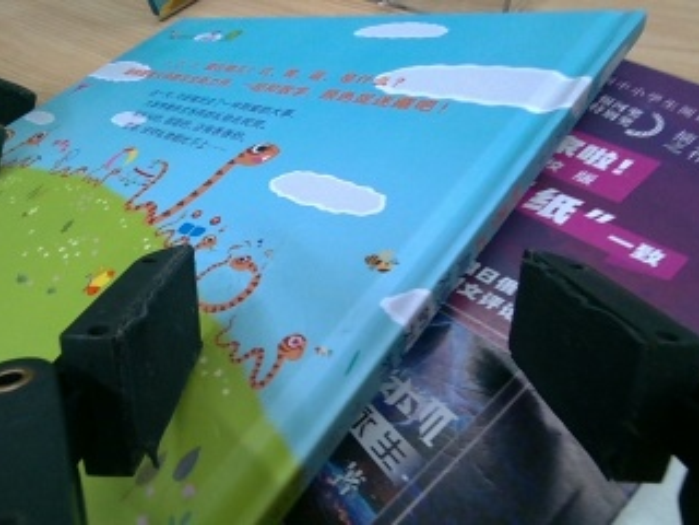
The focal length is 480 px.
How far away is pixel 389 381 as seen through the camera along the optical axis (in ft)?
0.360

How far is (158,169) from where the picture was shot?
0.165 m

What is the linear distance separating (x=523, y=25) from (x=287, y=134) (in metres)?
0.093

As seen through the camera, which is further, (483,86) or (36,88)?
(36,88)

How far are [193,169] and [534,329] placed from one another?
0.393 ft

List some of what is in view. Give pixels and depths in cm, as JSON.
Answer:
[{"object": "purple book", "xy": [621, 184], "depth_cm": 14.2}]

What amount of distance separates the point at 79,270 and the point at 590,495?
0.133 meters

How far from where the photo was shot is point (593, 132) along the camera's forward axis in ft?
0.513

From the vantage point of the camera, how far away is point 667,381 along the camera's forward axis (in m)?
0.066

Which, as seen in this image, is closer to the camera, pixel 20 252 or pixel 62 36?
pixel 20 252

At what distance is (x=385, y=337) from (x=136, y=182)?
11.9cm

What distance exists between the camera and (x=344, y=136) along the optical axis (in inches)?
5.89

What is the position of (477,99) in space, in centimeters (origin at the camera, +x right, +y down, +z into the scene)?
(3.8, -4.9, 14.5)

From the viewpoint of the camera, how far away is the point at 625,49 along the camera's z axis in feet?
0.509

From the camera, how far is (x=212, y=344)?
9.0 centimetres

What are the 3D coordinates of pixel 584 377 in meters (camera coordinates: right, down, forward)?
(0.037, 0.018, 0.077)

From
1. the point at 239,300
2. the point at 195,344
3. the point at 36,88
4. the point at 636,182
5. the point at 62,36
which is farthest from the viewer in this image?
the point at 62,36

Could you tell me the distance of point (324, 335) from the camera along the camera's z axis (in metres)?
0.097
